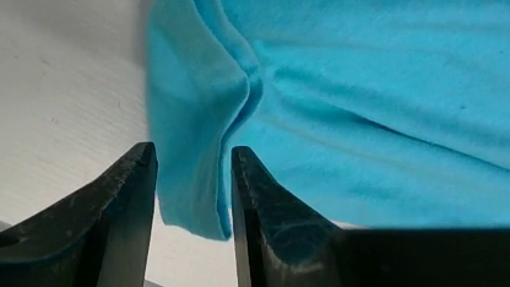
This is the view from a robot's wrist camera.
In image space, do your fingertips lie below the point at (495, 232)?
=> No.
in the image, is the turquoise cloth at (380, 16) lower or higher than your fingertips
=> Higher.
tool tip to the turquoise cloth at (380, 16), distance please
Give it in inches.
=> 3.1in.
